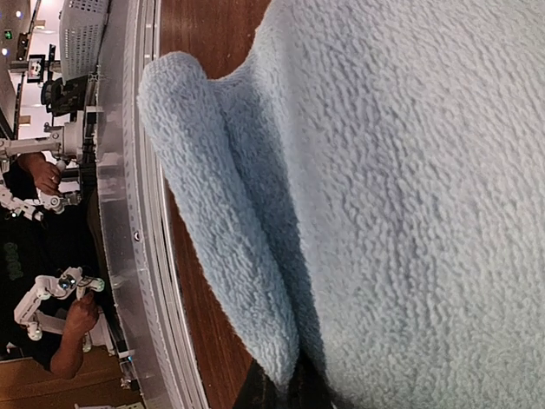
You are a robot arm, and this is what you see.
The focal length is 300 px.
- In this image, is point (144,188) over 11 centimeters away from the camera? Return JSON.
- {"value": true}
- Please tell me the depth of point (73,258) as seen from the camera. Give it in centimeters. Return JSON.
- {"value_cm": 79.8}
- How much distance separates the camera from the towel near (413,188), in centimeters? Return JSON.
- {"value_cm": 5.7}
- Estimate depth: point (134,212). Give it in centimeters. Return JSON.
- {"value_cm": 26.6}
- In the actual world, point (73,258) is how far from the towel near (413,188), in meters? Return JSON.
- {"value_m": 1.021}
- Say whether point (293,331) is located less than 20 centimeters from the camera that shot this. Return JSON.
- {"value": true}
